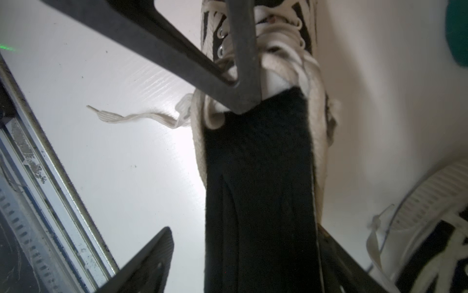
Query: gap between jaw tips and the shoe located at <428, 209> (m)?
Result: 0.162 meters, roughly.
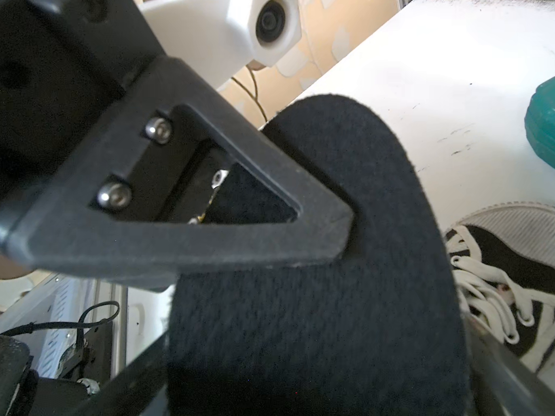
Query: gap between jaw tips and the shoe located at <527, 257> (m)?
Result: 0.165 meters, roughly.
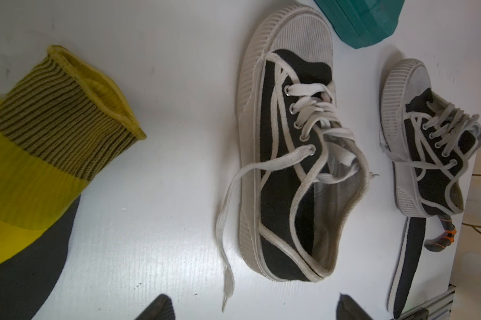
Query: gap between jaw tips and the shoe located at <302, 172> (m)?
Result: 0.094 meters, roughly.
